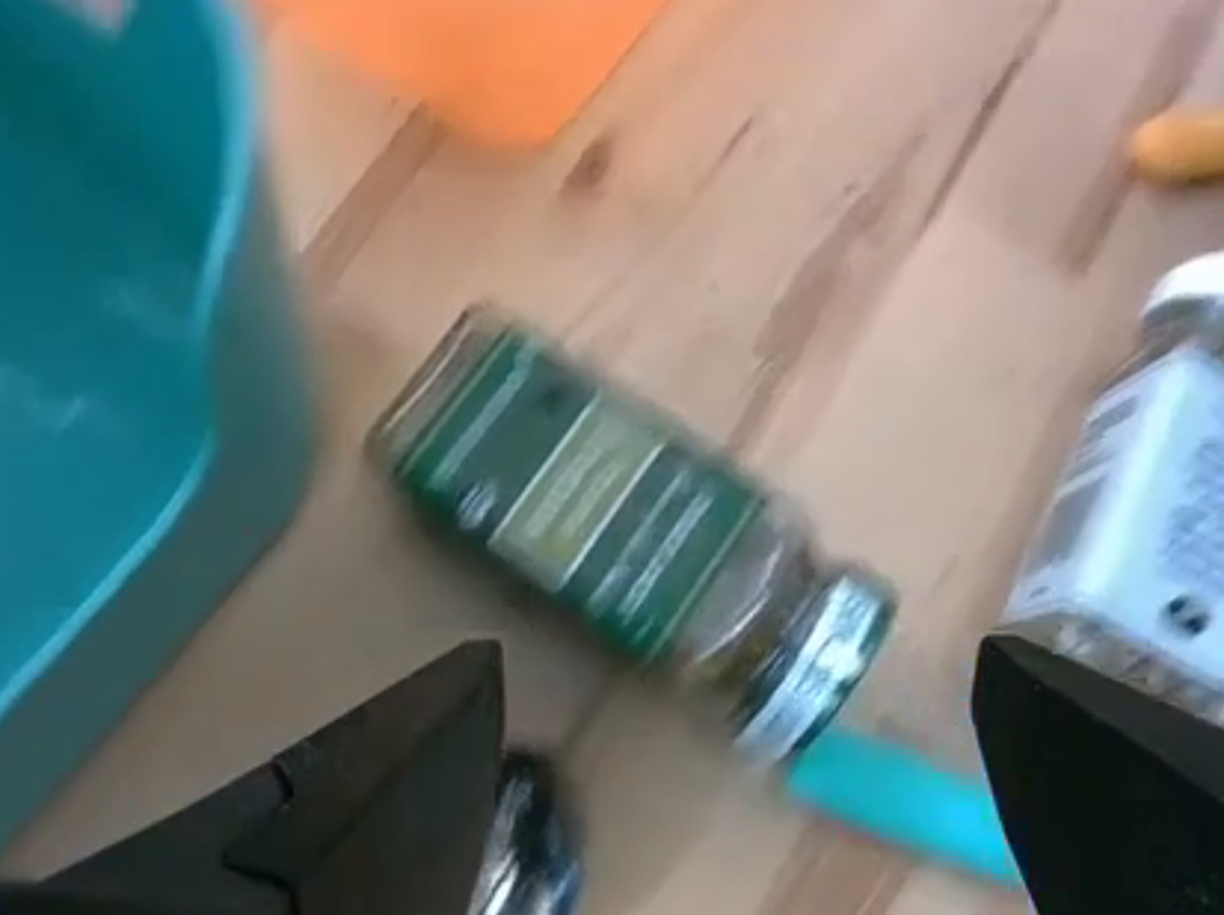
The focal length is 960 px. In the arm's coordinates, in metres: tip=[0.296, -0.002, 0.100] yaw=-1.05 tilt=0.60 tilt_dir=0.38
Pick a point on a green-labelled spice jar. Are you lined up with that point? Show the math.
Green-labelled spice jar: at (623, 531)
Going straight down, the gripper lands at: (654, 714)
Offset right in the picture ~ -0.011 m
Offset up in the picture ~ 0.034 m
Picture right, in the arm's axes = (cos(yaw), sin(yaw)) = (cos(-1.05), sin(-1.05)) = (0.498, -0.867)
Picture up, in the arm's axes = (-sin(yaw), cos(yaw)) = (0.867, 0.498)
Move = offset right * picture right + offset up * picture up = -0.011 * (0.498, -0.867) + 0.034 * (0.867, 0.498) = (0.024, 0.026) m
Target = tip + move = (0.296, -0.002) + (0.024, 0.026) = (0.320, 0.024) m
Length of the move = sqrt(0.024**2 + 0.026**2) = 0.035 m
Lined up (within 0.02 m)? 0.035 >= 0.02, so no
